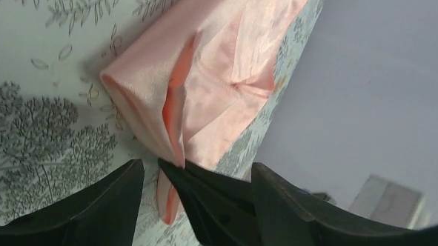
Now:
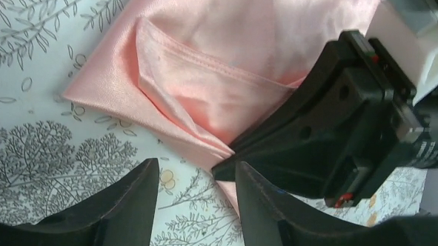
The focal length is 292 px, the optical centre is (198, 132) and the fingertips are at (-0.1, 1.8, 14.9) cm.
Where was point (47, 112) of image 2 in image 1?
[68, 88]
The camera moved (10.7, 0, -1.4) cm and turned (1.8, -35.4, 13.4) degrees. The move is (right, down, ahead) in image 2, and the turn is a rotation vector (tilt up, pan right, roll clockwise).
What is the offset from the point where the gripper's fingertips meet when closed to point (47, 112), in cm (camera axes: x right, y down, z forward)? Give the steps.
Same point in image 1: (68, 88)
Lens distortion: small
Corrected for the turn = (68, 88) rotated by (-1.8, 35.4, -13.4) degrees = (250, 109)
Disparity in x = 250 - 47 = 203 px
Pixels from centre = 250 - 198 = 52 px
Depth = (focal length * move right - pixels from centre * move ahead) / disparity = (292 * 10.7 - 52 * (-1.4)) / 203 = (3124.4 - (-72.8)) / 203 = 3197.2 / 203 = 15.7 cm
Right of the camera = (x - centre x) * depth / focal length = (47 - 198) * 15.7 / 292 = -8.1 cm
Down from the camera = (y - centre y) * depth / focal length = (112 - 132) * 15.7 / 292 = -1.1 cm
From the fingertips = (right, down, depth) - fingertips = (-8.1, -1.1, 15.7) - (-0.1, 1.8, 14.9) = (-8.0, -2.9, 0.8) cm
Between the fingers? no
